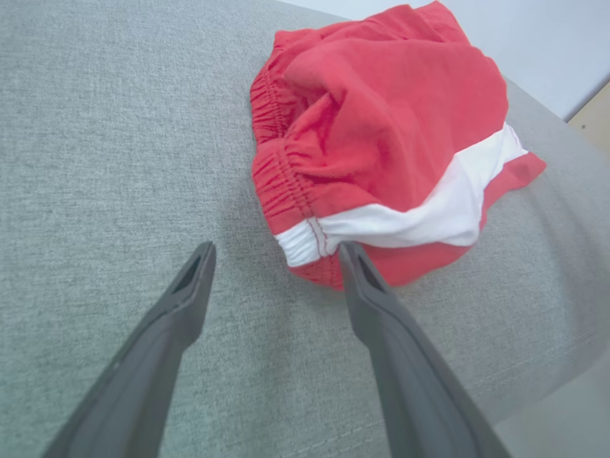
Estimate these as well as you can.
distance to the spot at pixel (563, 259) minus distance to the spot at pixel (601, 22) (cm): -57.7
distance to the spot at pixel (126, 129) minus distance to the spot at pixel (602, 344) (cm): -7.9
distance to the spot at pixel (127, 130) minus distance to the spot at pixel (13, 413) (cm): 6.5
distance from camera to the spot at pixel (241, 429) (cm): 10.9
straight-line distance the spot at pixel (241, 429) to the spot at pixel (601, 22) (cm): 122.9
